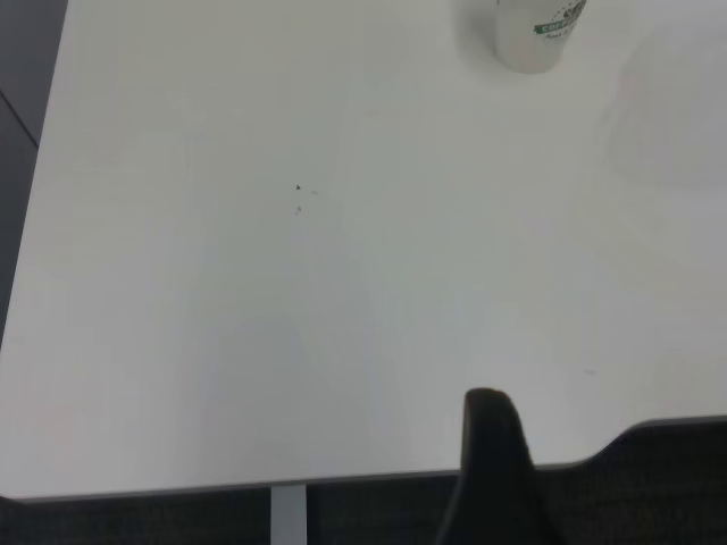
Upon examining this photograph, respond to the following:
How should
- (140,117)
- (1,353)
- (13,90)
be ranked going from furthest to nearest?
(13,90), (140,117), (1,353)

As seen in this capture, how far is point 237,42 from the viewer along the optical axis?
0.656 metres

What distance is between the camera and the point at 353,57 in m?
0.643

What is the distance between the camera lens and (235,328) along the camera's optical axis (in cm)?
52.2

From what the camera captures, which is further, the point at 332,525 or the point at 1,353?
the point at 332,525

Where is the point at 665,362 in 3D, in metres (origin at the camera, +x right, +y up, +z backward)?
(0.208, -0.058, -0.498)

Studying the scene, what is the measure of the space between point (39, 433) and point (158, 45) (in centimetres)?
36.8

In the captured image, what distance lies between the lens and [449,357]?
50.6cm

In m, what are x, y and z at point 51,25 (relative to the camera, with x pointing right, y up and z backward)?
(-0.522, 0.418, -1.148)

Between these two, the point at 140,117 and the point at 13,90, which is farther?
the point at 13,90

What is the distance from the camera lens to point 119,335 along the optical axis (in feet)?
1.715

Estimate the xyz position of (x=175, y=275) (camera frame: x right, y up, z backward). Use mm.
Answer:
(-153, 4, -545)

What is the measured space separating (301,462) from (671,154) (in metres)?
0.389

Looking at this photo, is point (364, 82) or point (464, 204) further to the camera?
point (364, 82)

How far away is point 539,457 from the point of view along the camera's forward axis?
0.470m

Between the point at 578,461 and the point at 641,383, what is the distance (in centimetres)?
7.4

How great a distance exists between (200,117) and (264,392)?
0.866ft

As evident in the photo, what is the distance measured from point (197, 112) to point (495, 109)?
263 mm

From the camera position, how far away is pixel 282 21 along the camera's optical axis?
66.7cm

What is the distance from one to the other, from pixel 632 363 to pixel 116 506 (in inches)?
46.04

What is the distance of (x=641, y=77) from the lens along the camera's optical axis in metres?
0.620

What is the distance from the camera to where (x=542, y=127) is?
599 mm

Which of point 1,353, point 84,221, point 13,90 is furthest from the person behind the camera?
point 13,90
